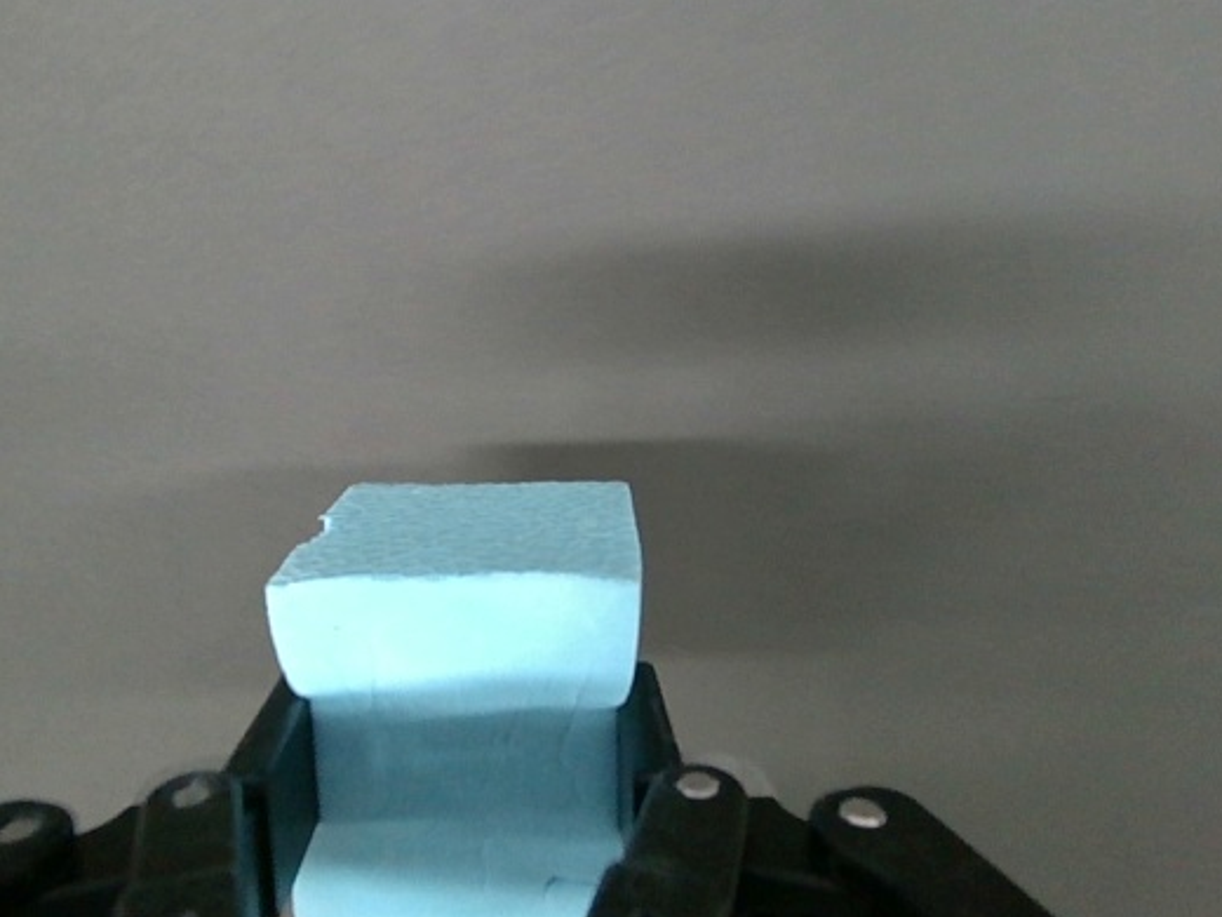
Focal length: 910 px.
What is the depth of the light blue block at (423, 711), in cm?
14.3
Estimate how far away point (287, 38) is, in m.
0.227
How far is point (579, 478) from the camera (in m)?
0.259
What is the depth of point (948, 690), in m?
0.273
